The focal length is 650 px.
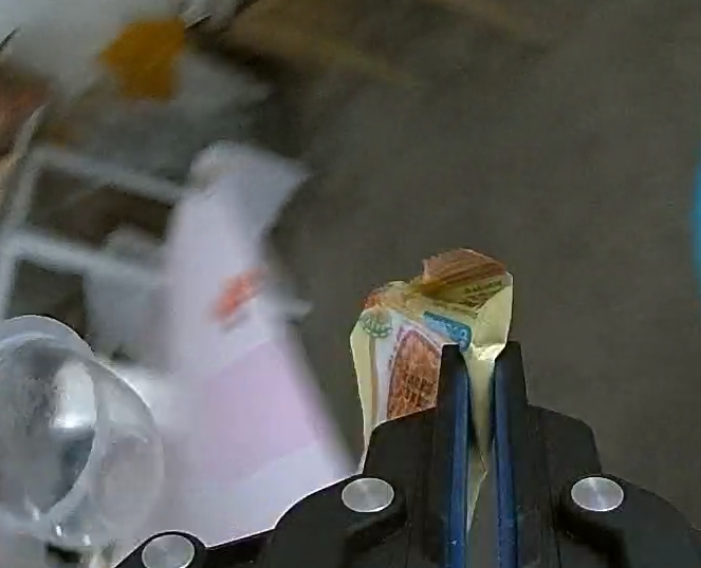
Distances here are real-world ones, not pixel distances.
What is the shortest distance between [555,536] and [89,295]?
1.942 metres

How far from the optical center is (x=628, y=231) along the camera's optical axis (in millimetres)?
698

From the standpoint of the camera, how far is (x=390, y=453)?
4.09 inches

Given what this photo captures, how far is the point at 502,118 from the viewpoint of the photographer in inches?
37.49

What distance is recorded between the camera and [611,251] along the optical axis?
0.717m

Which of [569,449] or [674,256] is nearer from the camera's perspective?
[569,449]

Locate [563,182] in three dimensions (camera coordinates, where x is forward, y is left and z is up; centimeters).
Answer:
(81.1, -27.6, 13.2)

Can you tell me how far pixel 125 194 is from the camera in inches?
74.52

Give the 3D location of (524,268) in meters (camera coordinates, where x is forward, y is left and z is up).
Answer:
(0.851, -0.232, 0.019)

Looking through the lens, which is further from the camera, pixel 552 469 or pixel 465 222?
pixel 465 222

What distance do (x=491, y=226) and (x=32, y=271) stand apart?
1909 millimetres

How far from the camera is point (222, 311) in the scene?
1.550ft

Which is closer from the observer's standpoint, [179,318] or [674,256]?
[179,318]

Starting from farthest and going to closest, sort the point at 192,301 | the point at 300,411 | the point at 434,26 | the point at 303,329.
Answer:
the point at 303,329, the point at 434,26, the point at 192,301, the point at 300,411

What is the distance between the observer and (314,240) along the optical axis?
149.6 cm

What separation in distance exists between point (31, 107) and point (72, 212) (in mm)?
389

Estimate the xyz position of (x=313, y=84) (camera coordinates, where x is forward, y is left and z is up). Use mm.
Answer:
(1703, 111, 530)

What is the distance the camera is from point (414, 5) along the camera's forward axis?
4.220 ft

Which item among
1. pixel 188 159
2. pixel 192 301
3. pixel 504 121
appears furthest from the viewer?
pixel 188 159

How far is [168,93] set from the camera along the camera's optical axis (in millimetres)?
1803

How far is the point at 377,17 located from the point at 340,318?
70.6 centimetres

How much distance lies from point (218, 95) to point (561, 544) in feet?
6.266

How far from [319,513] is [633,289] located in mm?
668
